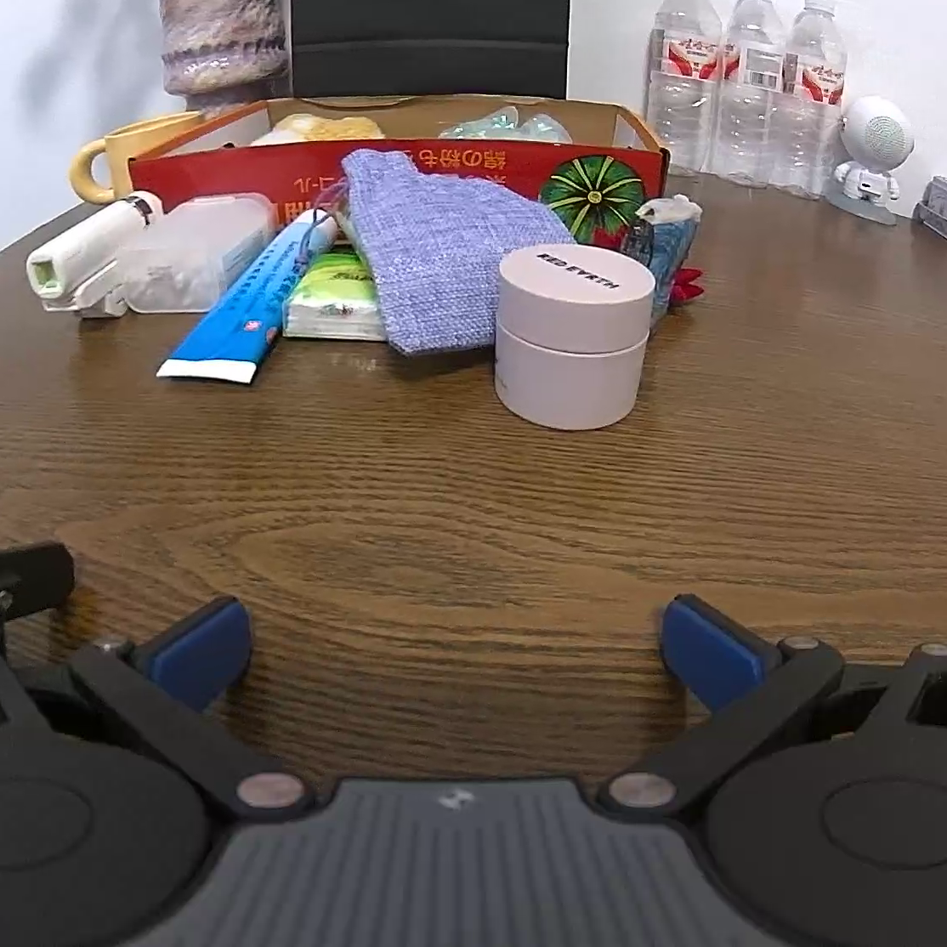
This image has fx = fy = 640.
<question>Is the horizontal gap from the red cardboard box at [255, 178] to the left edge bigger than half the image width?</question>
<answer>no</answer>
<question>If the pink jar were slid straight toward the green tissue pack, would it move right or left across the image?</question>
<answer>left</answer>
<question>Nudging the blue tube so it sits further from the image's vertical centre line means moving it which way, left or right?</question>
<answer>left</answer>
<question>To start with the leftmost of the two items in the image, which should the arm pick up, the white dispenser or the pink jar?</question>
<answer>the white dispenser</answer>
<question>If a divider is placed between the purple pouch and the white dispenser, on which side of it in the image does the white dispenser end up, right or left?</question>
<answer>left</answer>
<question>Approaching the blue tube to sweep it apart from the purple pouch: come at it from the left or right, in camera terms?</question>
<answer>right</answer>
